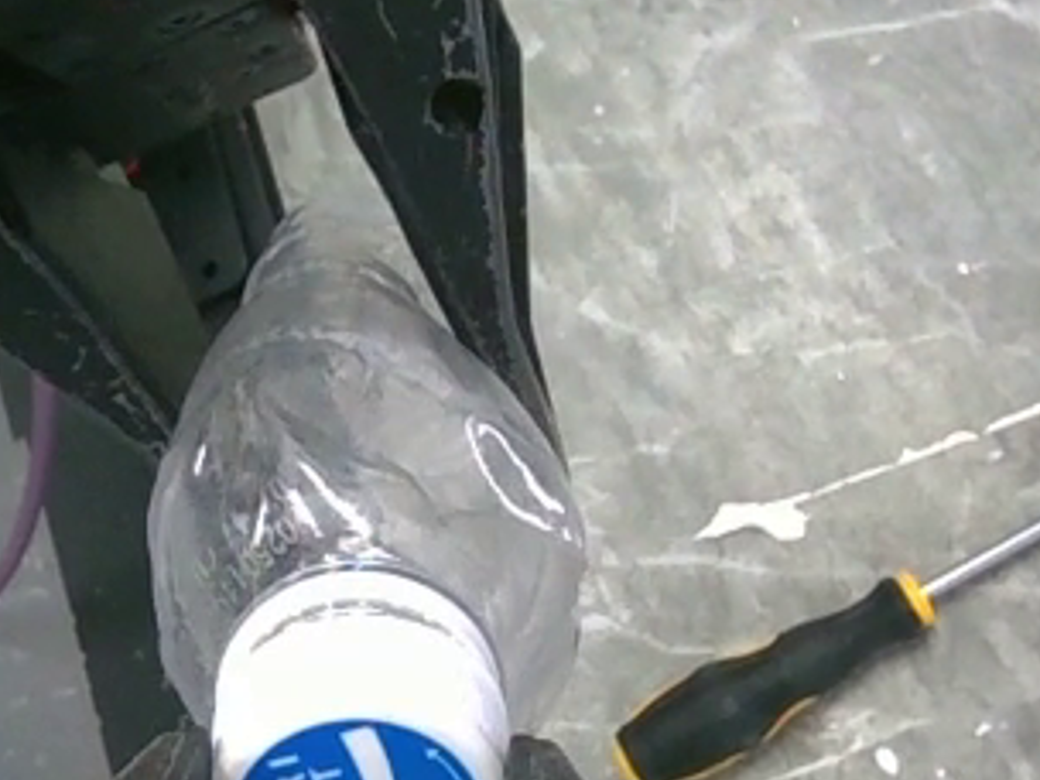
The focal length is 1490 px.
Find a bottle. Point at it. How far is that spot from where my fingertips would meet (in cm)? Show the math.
Where the fingertips would meet: pixel (355, 768), depth: about 14.9 cm
Bottle: pixel (309, 425), depth: about 19.3 cm
Forward = object depth - fingertip depth = 19.3 - 14.9 = 4.4 cm
Right of the fingertips: about -0.8 cm
Down from the fingertips: about -3.9 cm
Distance = sqrt(forward^2 + right^2 + down^2) = sqrt(4.4^2 + (-0.8)^2 + (-3.9)^2) = 5.9 cm
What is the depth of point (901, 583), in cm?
43.3
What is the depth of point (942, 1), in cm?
46.5
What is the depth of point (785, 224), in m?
0.475
